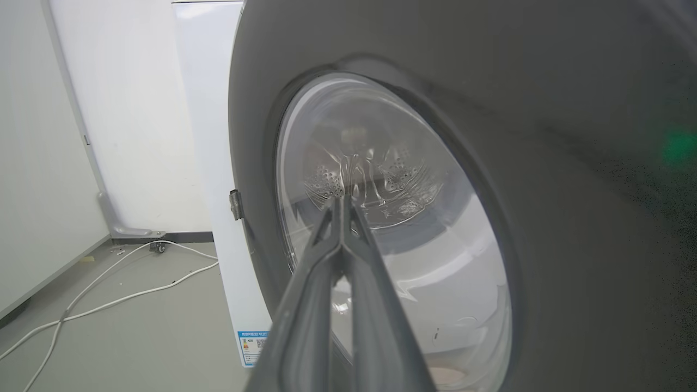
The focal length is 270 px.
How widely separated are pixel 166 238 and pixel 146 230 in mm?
86

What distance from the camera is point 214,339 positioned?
70.5cm

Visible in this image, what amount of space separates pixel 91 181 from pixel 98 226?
0.179m

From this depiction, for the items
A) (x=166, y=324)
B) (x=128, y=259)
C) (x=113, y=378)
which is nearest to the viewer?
(x=113, y=378)

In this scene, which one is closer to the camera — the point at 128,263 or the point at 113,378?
the point at 113,378

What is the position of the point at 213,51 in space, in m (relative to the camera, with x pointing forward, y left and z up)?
(0.367, 0.184, 0.191)

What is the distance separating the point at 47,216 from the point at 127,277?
0.313m

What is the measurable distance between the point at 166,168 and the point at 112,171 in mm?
208

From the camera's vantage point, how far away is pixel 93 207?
987 mm

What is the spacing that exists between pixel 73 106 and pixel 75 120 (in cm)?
4.6

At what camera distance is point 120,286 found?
895mm

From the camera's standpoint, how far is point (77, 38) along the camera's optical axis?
2.644ft

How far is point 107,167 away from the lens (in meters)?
0.984

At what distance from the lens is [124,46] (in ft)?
2.712

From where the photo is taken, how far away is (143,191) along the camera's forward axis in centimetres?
103.0

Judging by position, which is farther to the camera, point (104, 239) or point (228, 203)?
point (104, 239)

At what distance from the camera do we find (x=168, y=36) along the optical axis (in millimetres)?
818

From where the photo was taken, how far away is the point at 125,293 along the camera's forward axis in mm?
866

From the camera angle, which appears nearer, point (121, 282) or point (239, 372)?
point (239, 372)

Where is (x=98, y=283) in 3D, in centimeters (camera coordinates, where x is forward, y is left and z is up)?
(90.8, 87.4, -33.4)

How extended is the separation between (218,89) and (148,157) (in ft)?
2.649

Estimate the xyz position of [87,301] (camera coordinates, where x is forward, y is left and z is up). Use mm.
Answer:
(829, 838, -366)

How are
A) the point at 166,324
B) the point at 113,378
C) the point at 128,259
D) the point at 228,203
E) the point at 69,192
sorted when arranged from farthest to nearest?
the point at 128,259, the point at 69,192, the point at 166,324, the point at 113,378, the point at 228,203
